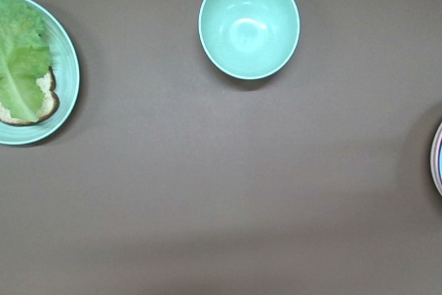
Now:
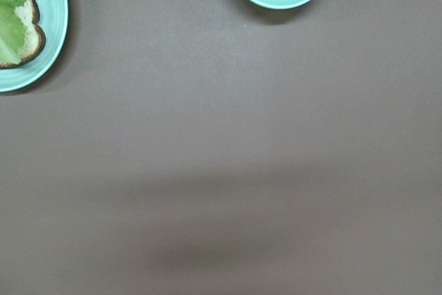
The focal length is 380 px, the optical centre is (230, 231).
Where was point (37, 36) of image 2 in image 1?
[53, 100]
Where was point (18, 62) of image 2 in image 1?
[36, 120]
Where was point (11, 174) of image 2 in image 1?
[21, 213]
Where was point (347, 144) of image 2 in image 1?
[313, 187]
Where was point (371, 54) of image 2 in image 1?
[329, 114]
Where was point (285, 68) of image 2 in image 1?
[258, 125]
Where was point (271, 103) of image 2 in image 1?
[247, 153]
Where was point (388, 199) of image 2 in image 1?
[352, 235]
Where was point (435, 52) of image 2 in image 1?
[382, 112]
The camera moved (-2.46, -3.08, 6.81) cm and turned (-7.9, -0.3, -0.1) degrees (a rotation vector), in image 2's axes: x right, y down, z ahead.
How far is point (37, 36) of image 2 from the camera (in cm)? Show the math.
Match in image 1: (53, 100)
Lens distortion: small
With the camera's turn undone = (53, 100) rotated by (7.9, 0.3, 0.1) degrees = (45, 38)
Parallax in x = 45 - 37 = 8 px, too small to triangulate
Depth: about 43.8 cm
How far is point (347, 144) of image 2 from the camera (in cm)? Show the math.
Match in image 1: (313, 187)
Lens distortion: small
With the camera's turn undone = (313, 187) rotated by (7.9, 0.3, 0.1) degrees = (317, 133)
Parallax in x = 317 - 347 = -30 px
Pixels from centre = 317 - 230 = 87 px
Depth = (focal length * move right - pixels from centre * move ahead) / parallax = (380 * (-2.46) - 87 * 6.81) / (-30) = (-934.8 - 592.47) / (-30) = -1527.27 / (-30) = 50.9 cm
